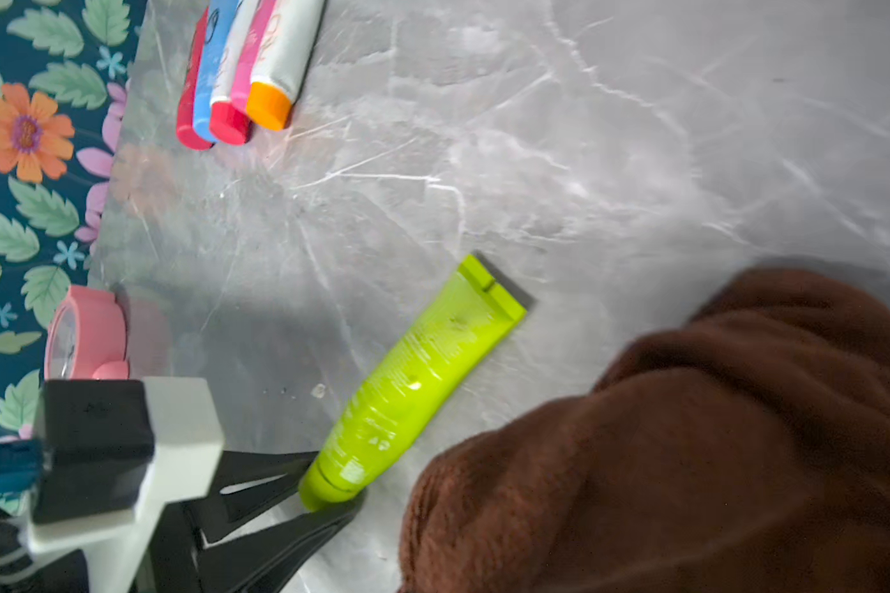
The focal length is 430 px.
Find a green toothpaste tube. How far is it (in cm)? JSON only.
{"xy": [456, 332], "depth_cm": 19.7}
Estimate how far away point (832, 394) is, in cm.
11.5
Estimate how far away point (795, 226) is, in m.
0.145
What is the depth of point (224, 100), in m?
0.332
